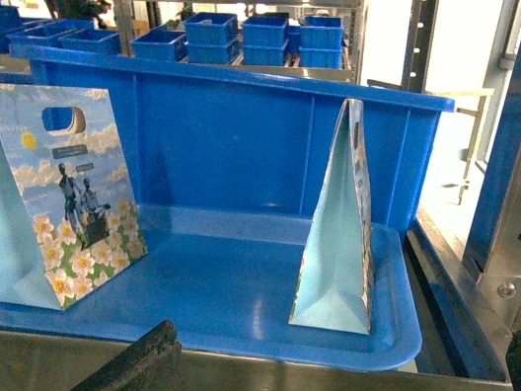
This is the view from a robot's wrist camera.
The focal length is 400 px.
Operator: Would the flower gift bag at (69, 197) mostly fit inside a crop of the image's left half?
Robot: yes
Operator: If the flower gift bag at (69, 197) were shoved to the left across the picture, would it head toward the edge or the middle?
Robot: the edge
